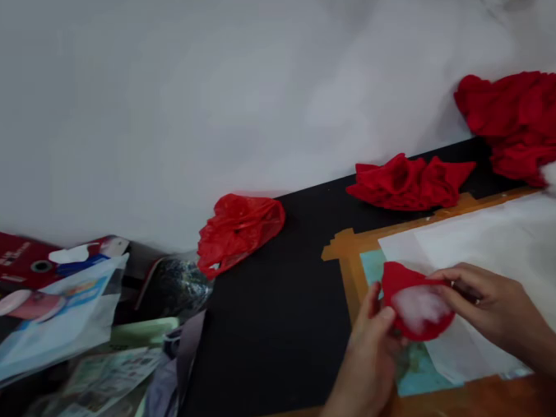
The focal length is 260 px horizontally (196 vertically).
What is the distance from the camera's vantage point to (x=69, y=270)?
907 mm

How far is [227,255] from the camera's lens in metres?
0.643

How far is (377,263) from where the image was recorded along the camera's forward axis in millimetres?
443

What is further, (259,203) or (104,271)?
(104,271)

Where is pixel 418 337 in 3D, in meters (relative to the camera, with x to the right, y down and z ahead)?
(0.155, 0.193, 0.274)

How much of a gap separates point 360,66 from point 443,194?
0.355 metres

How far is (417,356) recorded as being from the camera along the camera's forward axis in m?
0.319

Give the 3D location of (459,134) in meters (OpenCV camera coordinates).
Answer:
(0.429, -0.235, 0.522)

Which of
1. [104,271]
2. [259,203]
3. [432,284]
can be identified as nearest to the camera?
[432,284]

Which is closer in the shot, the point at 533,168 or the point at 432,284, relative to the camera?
the point at 432,284

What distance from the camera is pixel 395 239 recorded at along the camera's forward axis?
0.455 m

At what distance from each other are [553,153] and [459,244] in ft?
0.828

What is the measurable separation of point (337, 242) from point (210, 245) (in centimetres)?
31.9

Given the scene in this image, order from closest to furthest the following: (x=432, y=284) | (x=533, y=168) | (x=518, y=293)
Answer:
(x=518, y=293), (x=432, y=284), (x=533, y=168)

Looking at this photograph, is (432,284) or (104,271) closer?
(432,284)

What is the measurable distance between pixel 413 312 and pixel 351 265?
19.5 centimetres

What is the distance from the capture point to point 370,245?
0.479m

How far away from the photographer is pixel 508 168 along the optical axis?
37.2cm

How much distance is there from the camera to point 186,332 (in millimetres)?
525

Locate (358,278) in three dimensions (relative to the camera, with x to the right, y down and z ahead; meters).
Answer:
(0.138, 0.162, 0.439)

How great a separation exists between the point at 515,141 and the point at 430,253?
12.90 inches

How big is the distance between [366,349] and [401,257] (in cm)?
22.1

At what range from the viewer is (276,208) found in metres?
0.659
